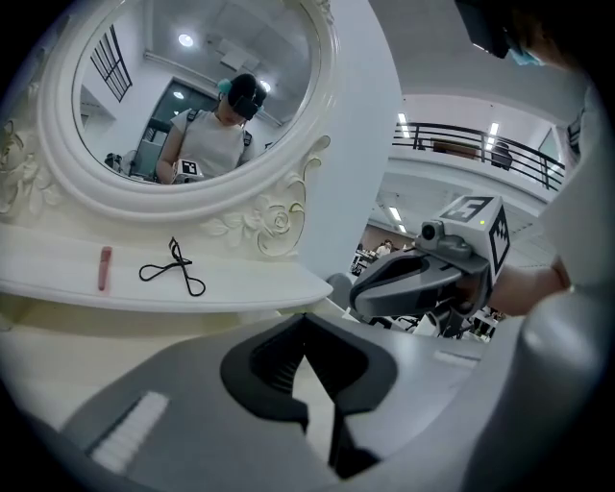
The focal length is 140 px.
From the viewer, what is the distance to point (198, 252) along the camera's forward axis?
0.215 m

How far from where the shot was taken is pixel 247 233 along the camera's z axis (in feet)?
0.869

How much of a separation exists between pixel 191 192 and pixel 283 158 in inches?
6.56

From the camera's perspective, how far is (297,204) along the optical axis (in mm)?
320

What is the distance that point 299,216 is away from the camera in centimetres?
33.2

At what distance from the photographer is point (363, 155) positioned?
1.566 feet

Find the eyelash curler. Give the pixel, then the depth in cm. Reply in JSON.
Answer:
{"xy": [181, 263], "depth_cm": 15.6}

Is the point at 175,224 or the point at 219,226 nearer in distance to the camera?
the point at 175,224

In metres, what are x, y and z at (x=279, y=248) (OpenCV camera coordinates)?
(-0.061, 0.011, 0.332)

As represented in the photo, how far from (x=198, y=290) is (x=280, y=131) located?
0.319m

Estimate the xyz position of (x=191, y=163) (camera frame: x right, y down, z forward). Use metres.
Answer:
(-0.181, -0.128, 0.178)

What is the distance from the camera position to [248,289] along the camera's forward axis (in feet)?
0.642

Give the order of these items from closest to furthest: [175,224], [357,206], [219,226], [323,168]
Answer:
[175,224] → [219,226] → [323,168] → [357,206]

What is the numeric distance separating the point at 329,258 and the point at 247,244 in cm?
35.0

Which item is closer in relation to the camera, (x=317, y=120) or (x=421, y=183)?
(x=317, y=120)

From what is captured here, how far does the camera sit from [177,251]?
166 mm

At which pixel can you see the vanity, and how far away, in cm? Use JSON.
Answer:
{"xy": [244, 283], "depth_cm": 20.5}

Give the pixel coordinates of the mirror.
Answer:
(191,97)

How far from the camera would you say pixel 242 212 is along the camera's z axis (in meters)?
0.248

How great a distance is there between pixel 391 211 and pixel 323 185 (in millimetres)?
4102
